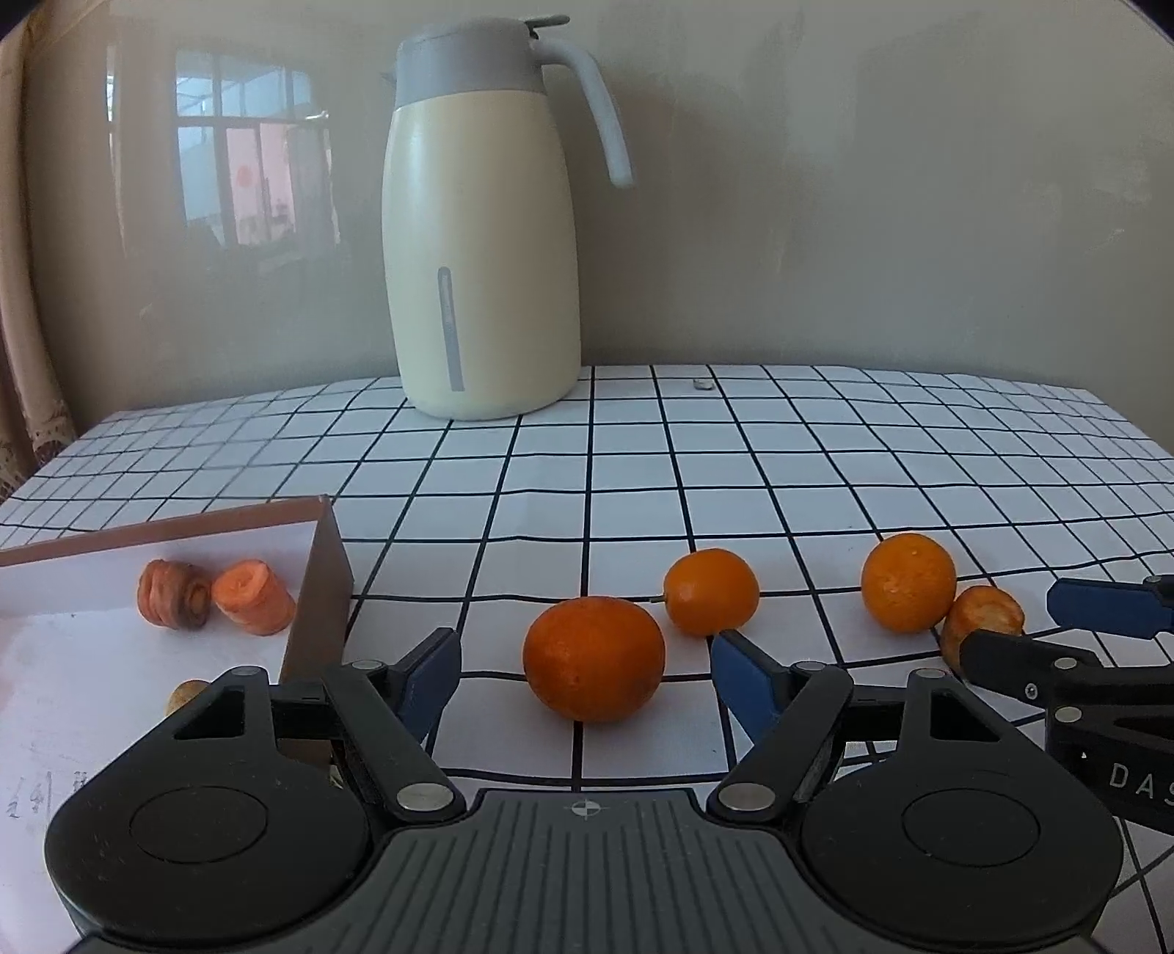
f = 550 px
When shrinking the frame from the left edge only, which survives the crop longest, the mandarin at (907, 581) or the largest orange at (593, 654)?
the mandarin
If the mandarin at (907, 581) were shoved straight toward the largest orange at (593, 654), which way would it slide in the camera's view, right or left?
left
